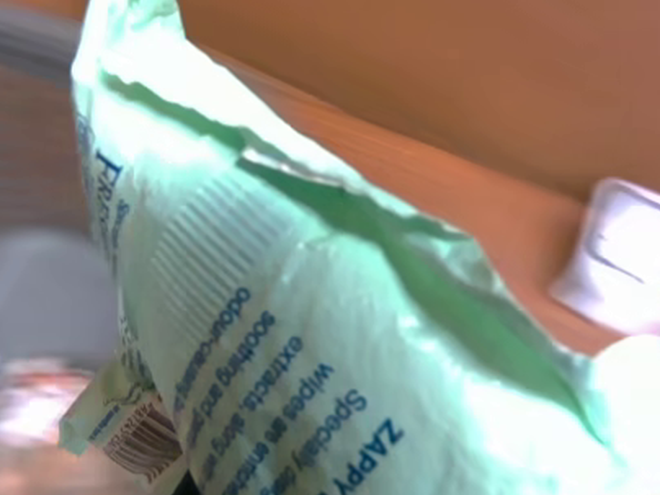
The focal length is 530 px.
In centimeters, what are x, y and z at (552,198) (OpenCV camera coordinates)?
(26.8, -6.0, 65.8)

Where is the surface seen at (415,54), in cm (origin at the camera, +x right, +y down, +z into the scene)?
(9.5, -21.5, 59.4)

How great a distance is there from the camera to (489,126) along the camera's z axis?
631 millimetres

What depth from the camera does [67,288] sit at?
1.588 feet

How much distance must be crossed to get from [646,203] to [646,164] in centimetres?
4.4

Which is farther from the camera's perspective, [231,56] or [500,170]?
[231,56]

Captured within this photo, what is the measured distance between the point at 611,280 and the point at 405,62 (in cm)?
32.0

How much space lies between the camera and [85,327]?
0.471 m

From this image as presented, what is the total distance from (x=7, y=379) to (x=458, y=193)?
507 millimetres

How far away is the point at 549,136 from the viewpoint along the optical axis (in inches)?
23.85

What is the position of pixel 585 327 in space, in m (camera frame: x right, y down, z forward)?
(0.272, 0.085, 0.586)

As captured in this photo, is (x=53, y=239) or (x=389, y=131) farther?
(x=389, y=131)

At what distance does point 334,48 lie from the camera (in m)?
0.635

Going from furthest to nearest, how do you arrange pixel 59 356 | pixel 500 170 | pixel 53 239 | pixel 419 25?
pixel 500 170, pixel 419 25, pixel 53 239, pixel 59 356

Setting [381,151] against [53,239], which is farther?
[381,151]

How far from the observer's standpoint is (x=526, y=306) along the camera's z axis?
588mm

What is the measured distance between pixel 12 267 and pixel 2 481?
0.190 metres

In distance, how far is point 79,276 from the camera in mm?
490

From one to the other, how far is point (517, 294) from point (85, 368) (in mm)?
443

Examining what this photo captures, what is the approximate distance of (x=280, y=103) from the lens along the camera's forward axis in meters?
0.664

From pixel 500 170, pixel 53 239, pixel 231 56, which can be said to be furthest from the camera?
pixel 231 56

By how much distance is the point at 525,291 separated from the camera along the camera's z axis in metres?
0.594

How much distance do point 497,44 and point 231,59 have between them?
340 millimetres
